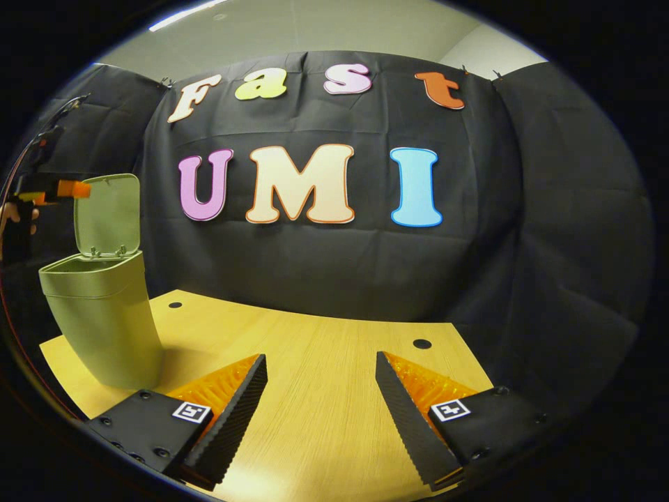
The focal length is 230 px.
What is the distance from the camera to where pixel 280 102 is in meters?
0.706

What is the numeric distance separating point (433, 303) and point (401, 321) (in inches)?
4.93

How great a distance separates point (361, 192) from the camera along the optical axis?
0.676 meters

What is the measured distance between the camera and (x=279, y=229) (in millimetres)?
719

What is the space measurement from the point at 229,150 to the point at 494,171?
3.118ft

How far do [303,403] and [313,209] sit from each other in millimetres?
586

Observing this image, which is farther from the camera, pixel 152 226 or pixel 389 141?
pixel 152 226

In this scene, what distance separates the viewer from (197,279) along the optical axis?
795 mm

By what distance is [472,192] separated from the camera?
0.627 metres

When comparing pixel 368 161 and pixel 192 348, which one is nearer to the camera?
pixel 192 348

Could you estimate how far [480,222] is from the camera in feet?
2.072

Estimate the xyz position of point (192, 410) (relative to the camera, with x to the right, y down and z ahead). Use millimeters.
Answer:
(-56, 71, 56)

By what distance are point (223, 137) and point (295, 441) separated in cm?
104.7

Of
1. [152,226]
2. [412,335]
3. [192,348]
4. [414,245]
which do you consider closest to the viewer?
[192,348]

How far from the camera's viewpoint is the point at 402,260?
2.222 feet

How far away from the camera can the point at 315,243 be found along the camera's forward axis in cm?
70.7

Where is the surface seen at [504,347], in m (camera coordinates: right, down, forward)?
(0.686, 0.399, 0.638)

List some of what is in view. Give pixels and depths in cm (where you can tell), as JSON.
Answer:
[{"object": "light wooden table", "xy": [309, 335], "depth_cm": 56.5}, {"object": "lid", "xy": [109, 215]}]
